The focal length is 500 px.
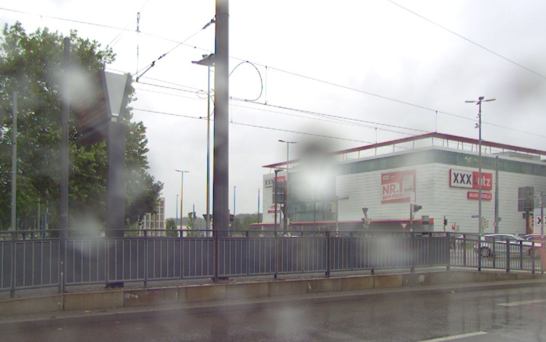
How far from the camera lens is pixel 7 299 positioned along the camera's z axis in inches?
261

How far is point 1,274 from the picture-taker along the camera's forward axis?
6721 millimetres

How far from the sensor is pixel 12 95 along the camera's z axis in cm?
730

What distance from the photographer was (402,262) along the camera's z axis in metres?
12.5

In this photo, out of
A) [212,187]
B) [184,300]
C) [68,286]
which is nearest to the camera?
[68,286]

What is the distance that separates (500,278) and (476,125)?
135 feet

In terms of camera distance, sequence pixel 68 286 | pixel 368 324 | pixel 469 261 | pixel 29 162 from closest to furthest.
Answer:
pixel 68 286, pixel 368 324, pixel 469 261, pixel 29 162

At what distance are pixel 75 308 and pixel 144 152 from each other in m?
33.6

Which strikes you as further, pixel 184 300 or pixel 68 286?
pixel 184 300

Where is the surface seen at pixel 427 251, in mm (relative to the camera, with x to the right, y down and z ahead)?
(3858, 1977, 13077)

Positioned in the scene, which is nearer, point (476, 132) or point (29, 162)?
point (29, 162)

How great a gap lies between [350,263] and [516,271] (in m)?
6.66

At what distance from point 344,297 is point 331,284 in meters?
0.58

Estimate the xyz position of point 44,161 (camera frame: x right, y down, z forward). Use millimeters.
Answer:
(-16595, -714, 34560)

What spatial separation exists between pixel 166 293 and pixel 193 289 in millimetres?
543

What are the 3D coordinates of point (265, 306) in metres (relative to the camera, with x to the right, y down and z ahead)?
(-0.13, 2.37, 8.92)

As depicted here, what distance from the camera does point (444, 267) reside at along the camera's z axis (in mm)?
13200

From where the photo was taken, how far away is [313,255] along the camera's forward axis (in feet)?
34.8

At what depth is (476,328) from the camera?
748 centimetres

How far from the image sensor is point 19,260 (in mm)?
6943

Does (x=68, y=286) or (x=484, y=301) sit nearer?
(x=68, y=286)

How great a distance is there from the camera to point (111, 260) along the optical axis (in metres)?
7.85

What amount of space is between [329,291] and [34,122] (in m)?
29.3
